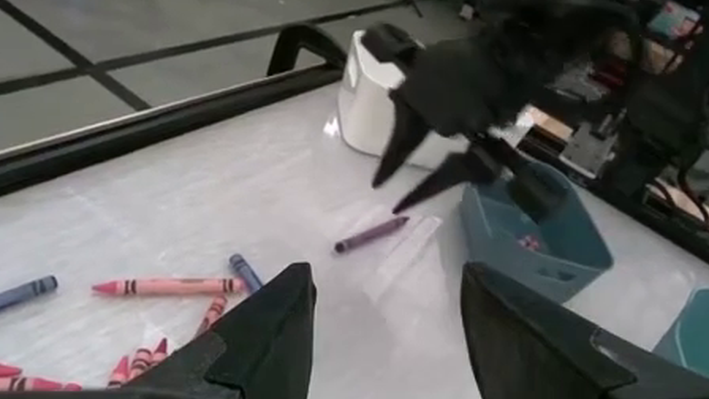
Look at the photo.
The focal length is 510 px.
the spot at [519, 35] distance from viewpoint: 30.1 centimetres.
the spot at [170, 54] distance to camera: 213.8 centimetres.
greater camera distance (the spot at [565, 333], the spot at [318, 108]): The spot at [318, 108].
